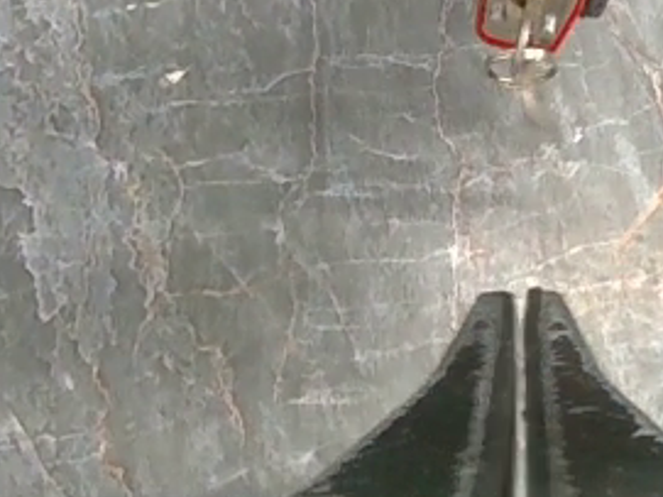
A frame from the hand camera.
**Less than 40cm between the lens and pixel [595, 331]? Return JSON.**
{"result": true}

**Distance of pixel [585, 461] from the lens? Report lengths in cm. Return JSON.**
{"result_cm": 8.6}

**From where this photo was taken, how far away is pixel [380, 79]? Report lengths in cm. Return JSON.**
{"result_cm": 25.6}

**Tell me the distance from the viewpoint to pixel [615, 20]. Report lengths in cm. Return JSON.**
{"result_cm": 26.2}

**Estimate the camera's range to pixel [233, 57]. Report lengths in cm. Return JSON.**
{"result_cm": 25.7}

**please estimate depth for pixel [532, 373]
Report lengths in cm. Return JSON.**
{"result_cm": 11.0}

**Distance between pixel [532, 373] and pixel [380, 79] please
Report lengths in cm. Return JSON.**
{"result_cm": 15.6}

